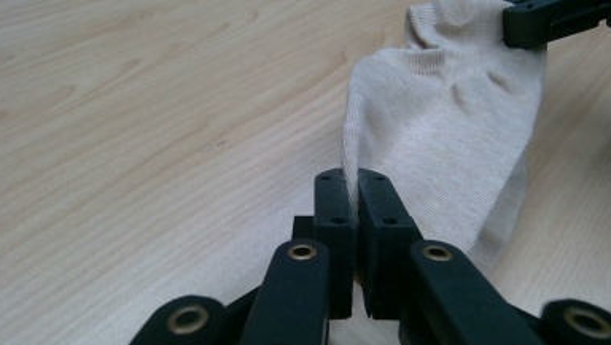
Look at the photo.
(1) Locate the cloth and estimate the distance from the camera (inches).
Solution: 441,131, 5.6 inches
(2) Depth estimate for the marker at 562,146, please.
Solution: I can't spot any marker.
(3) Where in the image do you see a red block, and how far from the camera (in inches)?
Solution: I can't answer that: there isn't a red block in the photo.
